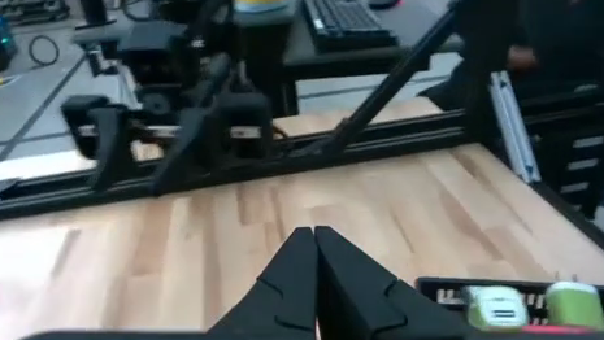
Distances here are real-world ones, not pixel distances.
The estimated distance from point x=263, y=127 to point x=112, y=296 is 0.257 m.
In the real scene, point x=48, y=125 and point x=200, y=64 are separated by 3.237 m, point to point.
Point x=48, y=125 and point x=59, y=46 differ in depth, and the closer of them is point x=48, y=125.
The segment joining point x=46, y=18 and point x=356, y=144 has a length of 5.231 m.
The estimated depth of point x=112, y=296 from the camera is 0.435 m.
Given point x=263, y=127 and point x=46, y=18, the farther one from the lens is point x=46, y=18.
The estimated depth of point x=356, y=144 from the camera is 0.632 m.
